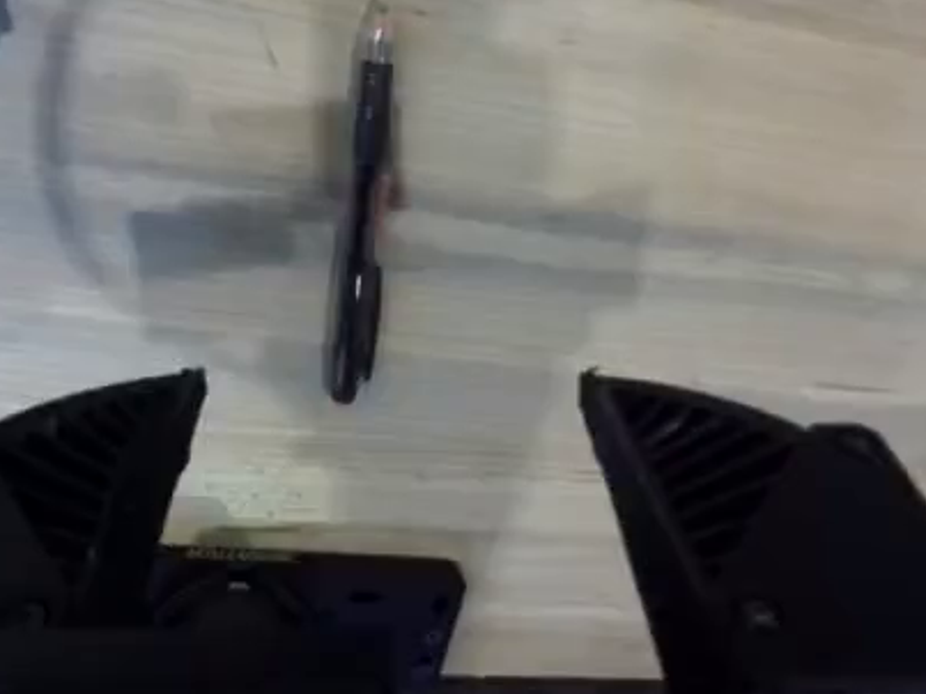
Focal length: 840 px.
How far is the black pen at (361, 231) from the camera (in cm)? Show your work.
True size: about 14.4 cm
Endpoints: (346, 403), (383, 3)
Size in pixels = sqrt((383 - 346)^2 + (403 - 3)^2) = 402 px
Distance from the camera = focal length * true size / size in pixels = 840 * 14.4 / 402 = 30.1 cm
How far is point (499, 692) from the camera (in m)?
0.415
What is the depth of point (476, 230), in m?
0.315
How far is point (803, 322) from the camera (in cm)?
35.9
